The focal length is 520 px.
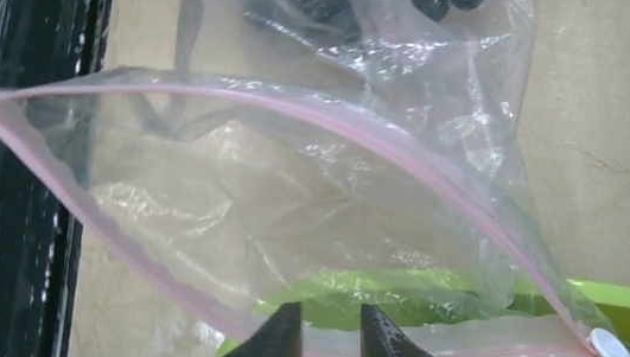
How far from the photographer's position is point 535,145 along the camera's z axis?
0.965 feet

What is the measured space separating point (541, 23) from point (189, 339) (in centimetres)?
28.4

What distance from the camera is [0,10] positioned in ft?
1.216

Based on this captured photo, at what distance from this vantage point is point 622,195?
0.915ft

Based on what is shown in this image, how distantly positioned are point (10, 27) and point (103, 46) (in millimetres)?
71

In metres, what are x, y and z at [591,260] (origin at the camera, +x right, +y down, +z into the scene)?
(0.151, 0.045, 0.272)

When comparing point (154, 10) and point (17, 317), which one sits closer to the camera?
point (17, 317)

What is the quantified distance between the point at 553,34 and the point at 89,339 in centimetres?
33.4

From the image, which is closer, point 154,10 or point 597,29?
point 597,29

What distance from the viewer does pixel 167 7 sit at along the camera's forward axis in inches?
14.16

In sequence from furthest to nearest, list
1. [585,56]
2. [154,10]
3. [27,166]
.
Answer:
[154,10] → [27,166] → [585,56]

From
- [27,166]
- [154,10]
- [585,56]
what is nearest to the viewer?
[585,56]

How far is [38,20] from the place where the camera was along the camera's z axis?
1.210ft

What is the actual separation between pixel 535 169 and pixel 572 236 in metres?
0.043

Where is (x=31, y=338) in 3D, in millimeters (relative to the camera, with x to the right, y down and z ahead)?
(-168, 95, 309)

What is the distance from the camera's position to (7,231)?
1.079 ft

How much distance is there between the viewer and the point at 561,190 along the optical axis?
28.5 cm

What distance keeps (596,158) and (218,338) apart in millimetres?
239

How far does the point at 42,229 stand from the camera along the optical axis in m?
0.327

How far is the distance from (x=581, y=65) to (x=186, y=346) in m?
0.286

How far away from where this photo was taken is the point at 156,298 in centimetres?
30.7

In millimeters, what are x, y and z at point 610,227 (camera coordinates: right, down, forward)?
(163, 27, 275)
